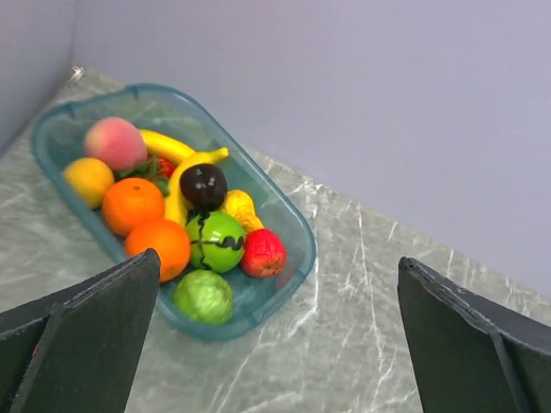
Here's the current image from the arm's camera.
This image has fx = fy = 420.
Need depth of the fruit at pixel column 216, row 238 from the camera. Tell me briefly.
Approximately 20.6 inches.
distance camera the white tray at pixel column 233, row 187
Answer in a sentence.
I can't tell, because I don't see any white tray.
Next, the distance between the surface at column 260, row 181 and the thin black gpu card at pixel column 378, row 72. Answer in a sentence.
I can't find the thin black gpu card in this picture.
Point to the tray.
column 50, row 132
